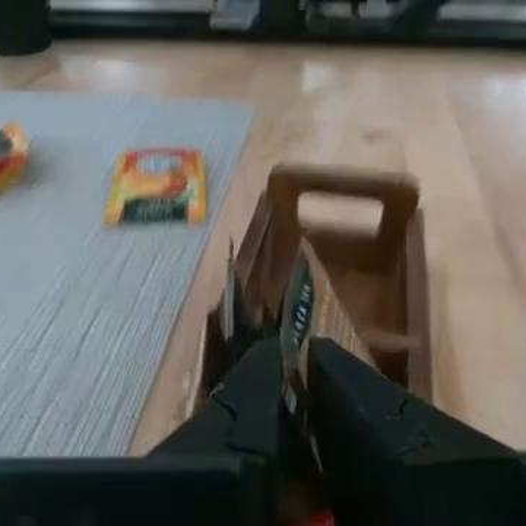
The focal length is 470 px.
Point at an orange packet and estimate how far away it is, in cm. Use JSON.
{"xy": [158, 183], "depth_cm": 32.6}
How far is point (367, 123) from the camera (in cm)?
39.8
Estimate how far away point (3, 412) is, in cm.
20.2
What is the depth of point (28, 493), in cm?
3.5
